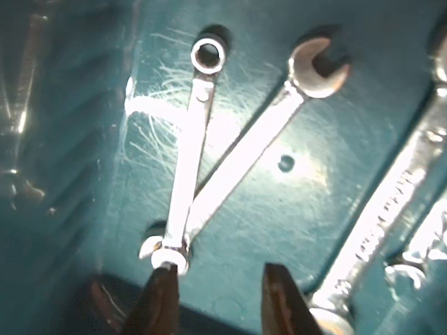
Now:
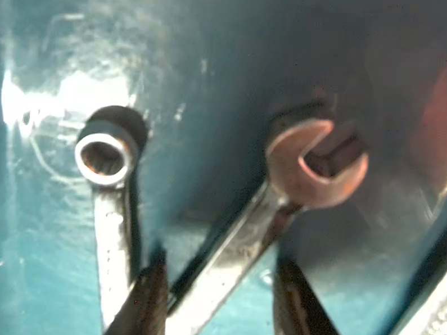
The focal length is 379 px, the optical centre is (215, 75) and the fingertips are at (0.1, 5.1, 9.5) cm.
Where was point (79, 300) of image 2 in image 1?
[156, 164]
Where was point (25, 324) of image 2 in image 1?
[116, 180]
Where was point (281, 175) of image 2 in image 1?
[297, 72]
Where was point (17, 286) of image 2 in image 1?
[119, 146]
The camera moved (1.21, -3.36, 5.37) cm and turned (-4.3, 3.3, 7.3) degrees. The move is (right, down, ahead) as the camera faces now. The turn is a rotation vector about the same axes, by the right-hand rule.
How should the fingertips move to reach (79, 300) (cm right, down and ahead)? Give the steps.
In image 1: (156, 164)
Lens distortion: small
Corrected for the turn = (156, 164) rotated by (4.3, -3.3, -7.3) degrees = (145, 143)
Disparity in y = 143 - 300 = -157 px
Pixels from centre = 143 - 75 = 68 px
Depth = (focal length × move down - pixels from centre × move ahead) / disparity = (379 × (-3.36) - 68 × 5.37) / (-157) = (-1273.44 - 365.16) / (-157) = -1638.6 / (-157) = 10.4 cm
Right of the camera ≈ -3.7 cm
Down from the camera ≈ 5.8 cm
Offset = (right, down, depth) - fingertips = (-3.7, 5.8, 10.4) - (0.1, 5.1, 9.5) = (-3.8, 0.7, 0.9) cm
Is that point where the fingertips would close? maybe
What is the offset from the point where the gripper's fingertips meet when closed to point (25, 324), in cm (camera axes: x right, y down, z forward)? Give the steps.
In image 1: (116, 180)
Lens distortion: small
Corrected for the turn = (116, 180) rotated by (4.3, -3.3, -7.3) degrees = (107, 164)
Disparity in y = 164 - 324 = -160 px
Pixels from centre = 164 - 75 = 89 px
Depth = (focal length × move down - pixels from centre × move ahead) / disparity = (379 × (-3.36) - 89 × 5.37) / (-160) = (-1273.44 - 477.93) / (-160) = -1751.37 / (-160) = 10.9 cm
Right of the camera ≈ -5.5 cm
Down from the camera ≈ 6.7 cm
Offset = (right, down, depth) - fingertips = (-5.5, 6.7, 10.9) - (0.1, 5.1, 9.5) = (-5.6, 1.6, 1.4) cm
Is that point where the fingertips would close? no
